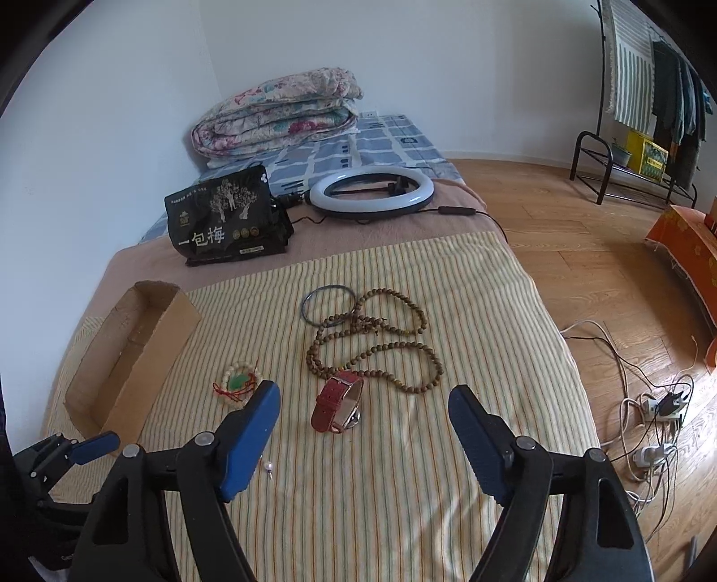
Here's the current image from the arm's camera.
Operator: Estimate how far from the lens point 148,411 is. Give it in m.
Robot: ~0.266 m
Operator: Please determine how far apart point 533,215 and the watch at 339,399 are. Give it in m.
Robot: ~1.212 m
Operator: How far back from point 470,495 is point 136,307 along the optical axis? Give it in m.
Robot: ~0.191 m
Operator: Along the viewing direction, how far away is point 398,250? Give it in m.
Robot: ~0.404 m
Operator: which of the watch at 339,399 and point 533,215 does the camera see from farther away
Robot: point 533,215
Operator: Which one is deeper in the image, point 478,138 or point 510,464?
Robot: point 478,138
